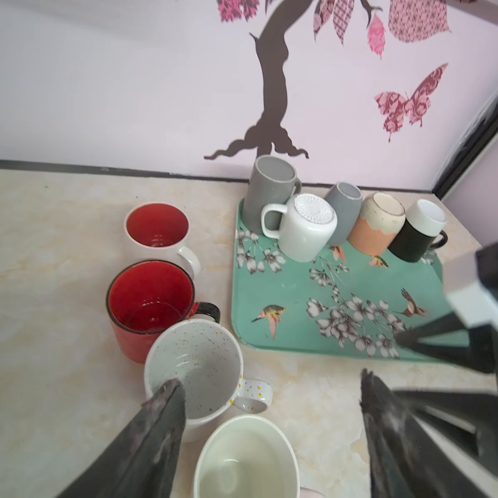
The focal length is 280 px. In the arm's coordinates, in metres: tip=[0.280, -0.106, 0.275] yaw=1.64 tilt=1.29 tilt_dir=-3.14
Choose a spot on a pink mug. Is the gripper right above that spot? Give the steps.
Pink mug: pixel (247, 460)
Spot straight below the gripper: below the picture
Gap right in the picture ≈ 0.039 m
Gap up in the picture ≈ 0.027 m
Picture right, in the arm's axes = (cos(yaw), sin(yaw)) = (cos(1.64), sin(1.64)) = (-0.069, 0.998)
Picture up, in the arm's axes = (-sin(yaw), cos(yaw)) = (-0.998, -0.069)
Move = gap right * picture right + gap up * picture up = 0.039 * (-0.069, 0.998) + 0.027 * (-0.998, -0.069) = (-0.030, 0.037) m
Goal = tip + move = (0.280, -0.106) + (-0.030, 0.037) = (0.250, -0.069) m
Length of the move = sqrt((-0.030)^2 + 0.037^2) = 0.048 m
Lined up (within 0.02 m)? 0.048 >= 0.02, so no
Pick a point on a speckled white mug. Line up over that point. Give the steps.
Speckled white mug: pixel (195, 370)
Spot straight below the gripper: below the picture
Gap right in the picture ≈ -0.029 m
Gap up in the picture ≈ 0.107 m
Picture right, in the arm's axes = (cos(yaw), sin(yaw)) = (cos(1.64), sin(1.64)) = (-0.069, 0.998)
Picture up, in the arm's axes = (-sin(yaw), cos(yaw)) = (-0.998, -0.069)
Move = gap right * picture right + gap up * picture up = -0.029 * (-0.069, 0.998) + 0.107 * (-0.998, -0.069) = (-0.105, -0.036) m
Goal = tip + move = (0.280, -0.106) + (-0.105, -0.036) = (0.175, -0.142) m
Length of the move = sqrt((-0.105)^2 + (-0.036)^2) = 0.111 m
Already lined up (within 0.02 m)? 0.111 >= 0.02, so no
